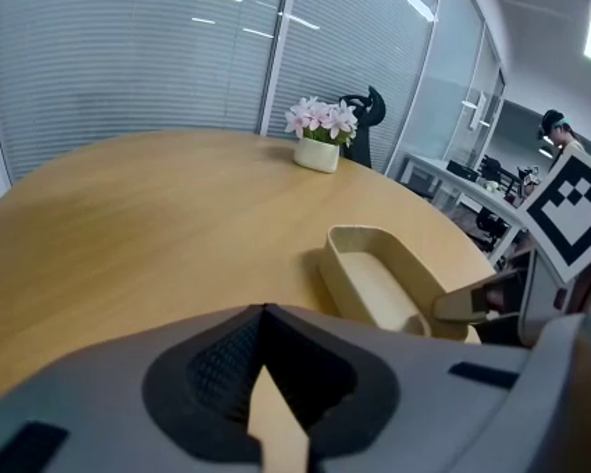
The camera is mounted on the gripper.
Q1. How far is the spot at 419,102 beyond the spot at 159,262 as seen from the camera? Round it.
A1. 1.05 meters, approximately.

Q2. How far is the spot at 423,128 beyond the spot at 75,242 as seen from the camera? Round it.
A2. 1.30 meters, approximately.

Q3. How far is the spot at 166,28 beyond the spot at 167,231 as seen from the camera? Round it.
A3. 0.16 meters, approximately.

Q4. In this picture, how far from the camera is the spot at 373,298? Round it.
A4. Approximately 0.23 meters.

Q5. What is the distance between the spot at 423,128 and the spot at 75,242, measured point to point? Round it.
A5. Close to 2.00 meters.

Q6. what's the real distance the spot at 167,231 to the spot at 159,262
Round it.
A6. Just about 0.05 meters.

